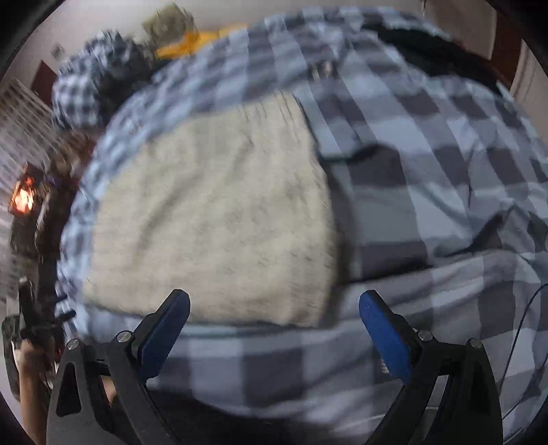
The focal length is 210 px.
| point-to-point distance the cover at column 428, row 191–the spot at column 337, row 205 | 12.1 cm |
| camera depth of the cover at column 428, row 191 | 20.9 cm |
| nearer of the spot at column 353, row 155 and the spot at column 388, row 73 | the spot at column 353, row 155 |
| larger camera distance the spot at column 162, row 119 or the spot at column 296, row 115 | the spot at column 162, row 119 |
